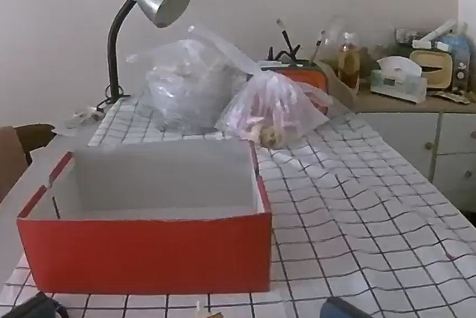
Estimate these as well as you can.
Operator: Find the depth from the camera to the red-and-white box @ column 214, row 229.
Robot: 418 mm
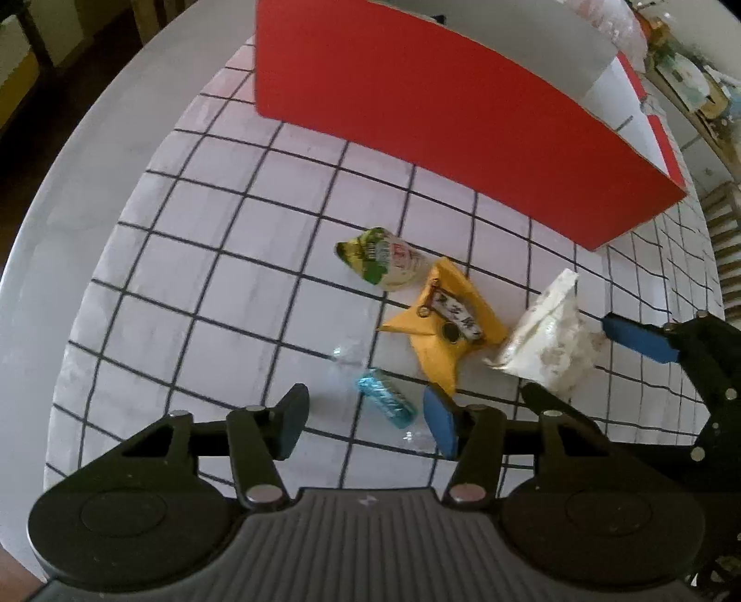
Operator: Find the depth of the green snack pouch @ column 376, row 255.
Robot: 180 mm
